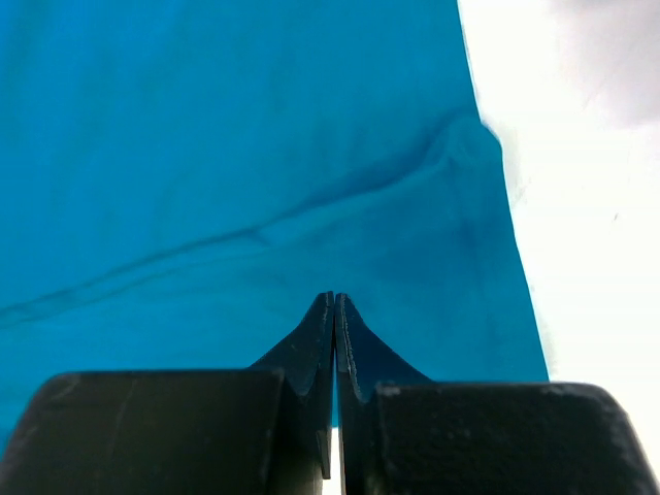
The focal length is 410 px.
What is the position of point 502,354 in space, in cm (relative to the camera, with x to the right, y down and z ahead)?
(8.0, 4.9, 19.7)

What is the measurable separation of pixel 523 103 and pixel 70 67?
8.09 inches

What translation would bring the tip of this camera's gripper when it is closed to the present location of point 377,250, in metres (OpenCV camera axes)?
(0.020, -0.020, 0.041)

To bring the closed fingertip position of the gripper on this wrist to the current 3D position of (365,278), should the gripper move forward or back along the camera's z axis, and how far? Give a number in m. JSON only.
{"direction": "forward", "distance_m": 0.046}

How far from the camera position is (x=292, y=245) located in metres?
0.197

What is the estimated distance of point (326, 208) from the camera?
189 mm

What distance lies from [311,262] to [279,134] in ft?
0.202

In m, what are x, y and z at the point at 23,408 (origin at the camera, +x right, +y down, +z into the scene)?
(-0.202, 0.099, 0.257)

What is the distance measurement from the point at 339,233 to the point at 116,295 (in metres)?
0.131

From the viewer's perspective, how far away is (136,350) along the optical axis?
0.229 meters

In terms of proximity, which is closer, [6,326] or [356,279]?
[356,279]

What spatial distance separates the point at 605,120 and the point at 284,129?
135 mm

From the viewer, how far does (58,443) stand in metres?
0.030

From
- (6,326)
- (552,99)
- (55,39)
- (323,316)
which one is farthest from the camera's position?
(6,326)

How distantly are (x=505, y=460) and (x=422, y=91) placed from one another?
16.5 cm

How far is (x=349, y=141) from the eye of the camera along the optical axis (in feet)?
0.593

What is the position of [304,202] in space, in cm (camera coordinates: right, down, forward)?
(-1.6, -2.4, 19.1)

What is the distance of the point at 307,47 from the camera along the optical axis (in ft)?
0.564

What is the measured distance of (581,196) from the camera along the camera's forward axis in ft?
0.566

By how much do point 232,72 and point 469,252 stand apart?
0.439ft

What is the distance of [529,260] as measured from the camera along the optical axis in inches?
7.24

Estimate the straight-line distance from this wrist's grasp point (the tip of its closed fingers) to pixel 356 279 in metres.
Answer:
0.048

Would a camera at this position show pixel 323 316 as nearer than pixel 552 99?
Yes

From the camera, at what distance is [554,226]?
178 millimetres

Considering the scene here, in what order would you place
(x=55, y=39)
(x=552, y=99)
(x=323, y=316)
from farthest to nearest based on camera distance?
1. (x=55, y=39)
2. (x=552, y=99)
3. (x=323, y=316)

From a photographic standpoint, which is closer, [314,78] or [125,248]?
[314,78]

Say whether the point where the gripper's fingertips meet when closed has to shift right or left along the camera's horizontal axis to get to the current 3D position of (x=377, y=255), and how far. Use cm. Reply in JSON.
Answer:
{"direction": "right", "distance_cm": 2.0}
